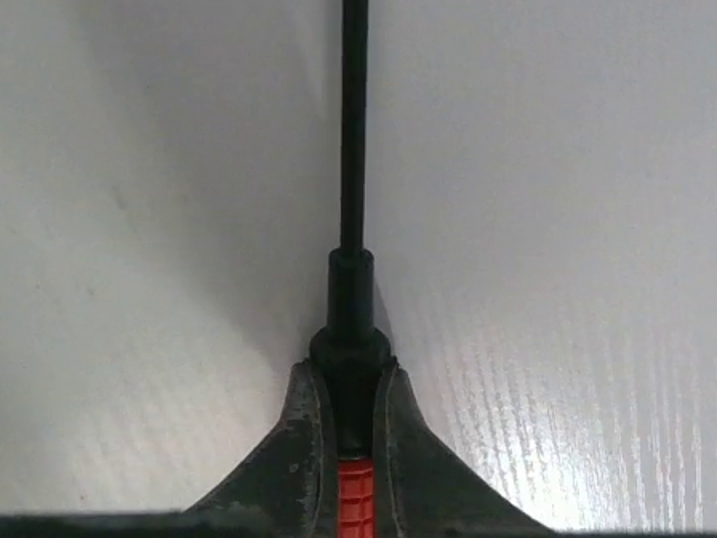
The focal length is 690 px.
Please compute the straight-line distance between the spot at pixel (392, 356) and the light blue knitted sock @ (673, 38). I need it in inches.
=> not in frame
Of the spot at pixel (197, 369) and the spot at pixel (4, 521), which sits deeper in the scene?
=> spot at pixel (197, 369)
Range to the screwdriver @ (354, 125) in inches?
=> 4.8
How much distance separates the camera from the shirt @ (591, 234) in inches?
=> not in view
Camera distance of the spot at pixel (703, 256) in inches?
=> 5.6
